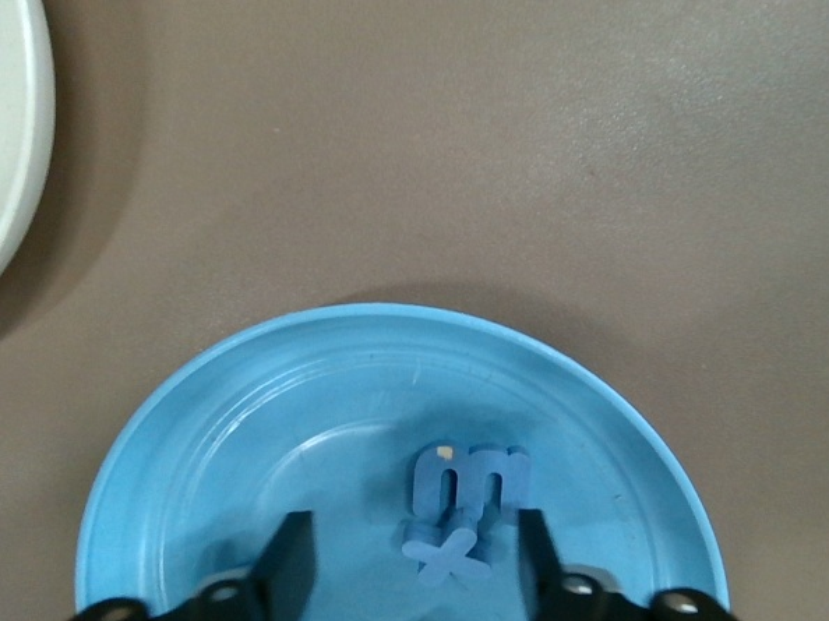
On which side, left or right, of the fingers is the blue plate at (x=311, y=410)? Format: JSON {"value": "left"}
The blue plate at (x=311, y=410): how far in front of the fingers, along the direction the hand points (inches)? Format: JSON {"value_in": 0.6}
